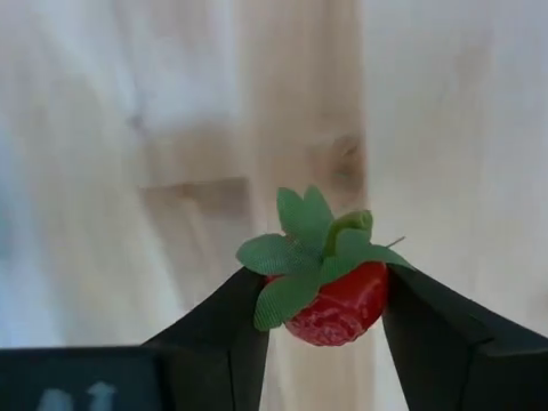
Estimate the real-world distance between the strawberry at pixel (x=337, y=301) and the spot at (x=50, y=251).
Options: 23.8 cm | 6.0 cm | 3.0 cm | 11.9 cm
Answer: 11.9 cm
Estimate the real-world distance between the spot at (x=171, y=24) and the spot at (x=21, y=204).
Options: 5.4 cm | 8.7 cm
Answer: 8.7 cm
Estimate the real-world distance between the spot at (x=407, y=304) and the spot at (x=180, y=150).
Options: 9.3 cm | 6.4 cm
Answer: 9.3 cm
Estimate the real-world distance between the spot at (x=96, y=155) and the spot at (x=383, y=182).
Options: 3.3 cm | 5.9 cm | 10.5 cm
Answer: 10.5 cm
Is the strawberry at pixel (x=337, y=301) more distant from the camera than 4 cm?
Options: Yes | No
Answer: Yes
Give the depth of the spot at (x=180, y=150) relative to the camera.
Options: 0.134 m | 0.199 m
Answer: 0.134 m
